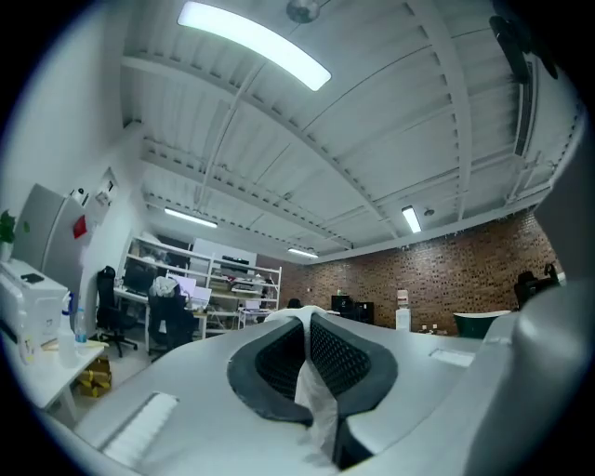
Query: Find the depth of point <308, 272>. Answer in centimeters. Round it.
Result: About 555 cm.
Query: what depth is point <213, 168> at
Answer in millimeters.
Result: About 1829 mm.
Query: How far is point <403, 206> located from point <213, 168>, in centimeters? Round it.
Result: About 348 cm.
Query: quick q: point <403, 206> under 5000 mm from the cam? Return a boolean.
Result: True
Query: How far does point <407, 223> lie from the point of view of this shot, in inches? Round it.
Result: About 115 in.
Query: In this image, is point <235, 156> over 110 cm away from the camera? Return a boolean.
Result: True
